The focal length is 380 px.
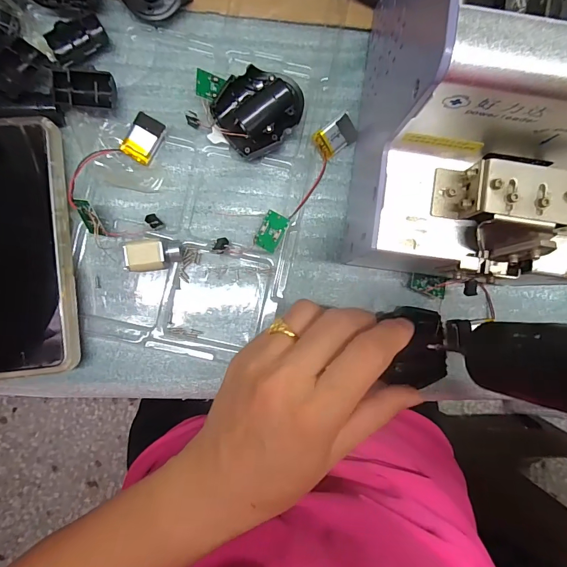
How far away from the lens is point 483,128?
0.19 m

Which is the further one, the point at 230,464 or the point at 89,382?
the point at 89,382

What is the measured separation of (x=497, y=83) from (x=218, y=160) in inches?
7.11

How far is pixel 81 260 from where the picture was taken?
261 mm

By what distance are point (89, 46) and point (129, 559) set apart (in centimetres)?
32.2

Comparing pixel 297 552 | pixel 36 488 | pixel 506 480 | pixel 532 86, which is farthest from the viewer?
pixel 36 488

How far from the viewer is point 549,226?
0.18 meters

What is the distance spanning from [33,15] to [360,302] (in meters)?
0.30

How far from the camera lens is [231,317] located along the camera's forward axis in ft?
0.87

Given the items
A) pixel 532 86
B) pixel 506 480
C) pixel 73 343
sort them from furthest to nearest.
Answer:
pixel 506 480 > pixel 73 343 > pixel 532 86

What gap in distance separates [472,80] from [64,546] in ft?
1.04

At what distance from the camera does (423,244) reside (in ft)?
0.64

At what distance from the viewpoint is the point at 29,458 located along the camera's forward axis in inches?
38.04

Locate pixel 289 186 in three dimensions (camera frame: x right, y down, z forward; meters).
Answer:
(0.004, -0.069, 0.270)

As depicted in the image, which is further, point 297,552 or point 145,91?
point 145,91

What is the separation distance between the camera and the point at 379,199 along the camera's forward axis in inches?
7.66

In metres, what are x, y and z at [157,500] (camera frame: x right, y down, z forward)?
(-0.069, 0.118, 0.206)

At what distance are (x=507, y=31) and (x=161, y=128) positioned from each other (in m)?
0.21

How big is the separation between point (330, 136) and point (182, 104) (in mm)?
108

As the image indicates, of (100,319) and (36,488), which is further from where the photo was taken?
(36,488)

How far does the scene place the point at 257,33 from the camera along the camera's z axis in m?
0.27

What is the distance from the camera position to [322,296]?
27.2 cm

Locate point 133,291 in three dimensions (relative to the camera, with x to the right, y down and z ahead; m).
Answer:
(-0.104, 0.006, 0.262)
